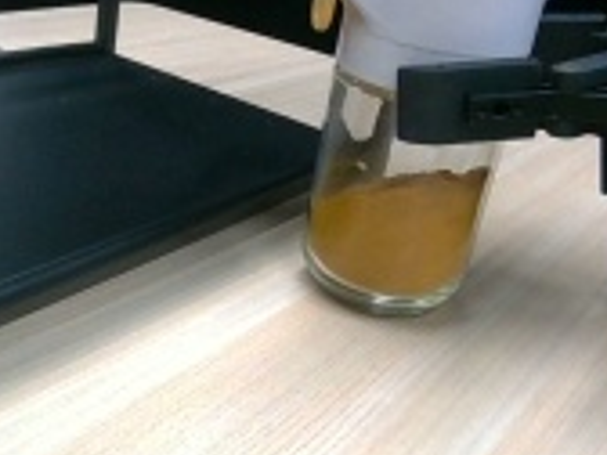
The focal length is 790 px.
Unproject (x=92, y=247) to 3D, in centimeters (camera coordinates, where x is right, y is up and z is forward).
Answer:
(-7.4, -0.7, 26.8)

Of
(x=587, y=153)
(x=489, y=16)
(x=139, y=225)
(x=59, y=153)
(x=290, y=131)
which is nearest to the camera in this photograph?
(x=489, y=16)

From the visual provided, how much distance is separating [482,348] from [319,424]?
3.05 inches

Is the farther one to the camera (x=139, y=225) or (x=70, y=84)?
(x=70, y=84)

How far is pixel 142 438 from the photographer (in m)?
0.208

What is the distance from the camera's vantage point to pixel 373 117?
248 millimetres

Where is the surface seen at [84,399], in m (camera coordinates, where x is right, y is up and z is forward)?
(-0.062, -0.048, 0.218)

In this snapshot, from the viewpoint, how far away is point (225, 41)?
0.620 metres

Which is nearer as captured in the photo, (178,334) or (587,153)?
(178,334)

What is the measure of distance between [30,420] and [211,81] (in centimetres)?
33.7

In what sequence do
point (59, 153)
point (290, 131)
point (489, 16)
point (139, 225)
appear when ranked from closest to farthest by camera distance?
1. point (489, 16)
2. point (139, 225)
3. point (59, 153)
4. point (290, 131)

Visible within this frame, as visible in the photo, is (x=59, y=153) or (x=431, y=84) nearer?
(x=431, y=84)

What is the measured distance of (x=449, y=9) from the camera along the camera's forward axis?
228 mm

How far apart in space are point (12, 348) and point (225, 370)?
6.5 cm

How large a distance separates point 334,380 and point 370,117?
0.082 metres

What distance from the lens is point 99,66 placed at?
47.0 centimetres

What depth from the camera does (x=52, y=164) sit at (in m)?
0.329

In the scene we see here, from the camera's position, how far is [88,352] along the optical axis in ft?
0.778

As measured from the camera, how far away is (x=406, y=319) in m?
0.288

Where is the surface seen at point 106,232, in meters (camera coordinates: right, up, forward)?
(-0.073, -0.002, 0.283)

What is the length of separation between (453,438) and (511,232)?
0.161 m

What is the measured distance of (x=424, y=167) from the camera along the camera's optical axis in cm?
25.3

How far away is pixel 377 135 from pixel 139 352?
101mm
